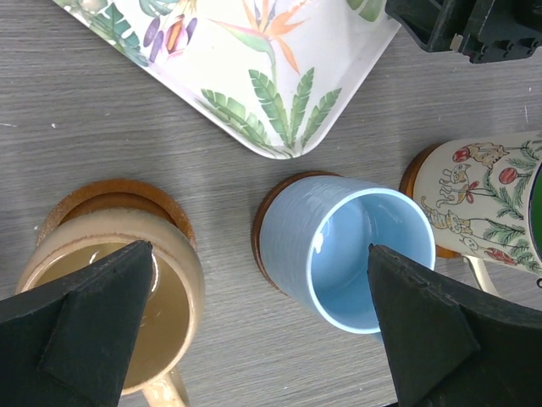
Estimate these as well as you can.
1. quick check: the surface at <356, 290> or the surface at <458, 298> closer to cam?
The surface at <458, 298>.
2. Tell me the distance from the viewpoint to the surface at <439, 359>. In cm, please.
8.9 cm.
3. Give the depth of the surface at <420, 90> relative to the camera. In cm, please.
33.3 cm.
4. Find the distance between the surface at <354, 97> and the camera. In cm, please.
31.5 cm.
5. depth from camera for the surface at <380, 108>
In cm, please.
32.3 cm.
6. how far is the surface at <458, 298> from the surface at <420, 90> in real life
In cm, please.
29.1 cm.
